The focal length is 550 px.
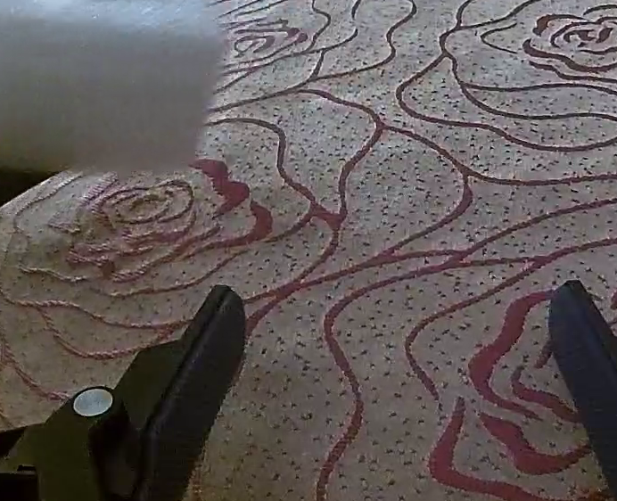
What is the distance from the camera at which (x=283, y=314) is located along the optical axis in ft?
0.461

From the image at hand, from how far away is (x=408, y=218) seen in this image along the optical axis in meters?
0.150

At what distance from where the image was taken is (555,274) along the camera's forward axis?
127 mm

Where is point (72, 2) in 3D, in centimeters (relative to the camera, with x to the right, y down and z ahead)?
(-6.7, -6.4, 13.0)

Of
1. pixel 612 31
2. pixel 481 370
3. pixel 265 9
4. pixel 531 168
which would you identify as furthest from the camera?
pixel 265 9

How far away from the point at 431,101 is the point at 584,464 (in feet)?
0.411

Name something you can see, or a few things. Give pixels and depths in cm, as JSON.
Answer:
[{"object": "block", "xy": [82, 66], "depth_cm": 12.7}]

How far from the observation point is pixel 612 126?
150mm

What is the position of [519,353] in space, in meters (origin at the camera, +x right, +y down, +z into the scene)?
(0.047, 0.025, 0.118)

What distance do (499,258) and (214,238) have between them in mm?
81

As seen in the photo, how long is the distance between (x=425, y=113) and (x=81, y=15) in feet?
0.365

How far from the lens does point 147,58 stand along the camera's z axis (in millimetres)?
133

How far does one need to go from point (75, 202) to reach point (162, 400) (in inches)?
4.93

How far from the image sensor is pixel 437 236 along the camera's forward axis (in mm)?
143

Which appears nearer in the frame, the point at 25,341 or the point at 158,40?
the point at 158,40

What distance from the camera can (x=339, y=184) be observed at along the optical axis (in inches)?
6.42

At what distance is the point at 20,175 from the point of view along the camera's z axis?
14.0 centimetres

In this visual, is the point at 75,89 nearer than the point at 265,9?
Yes
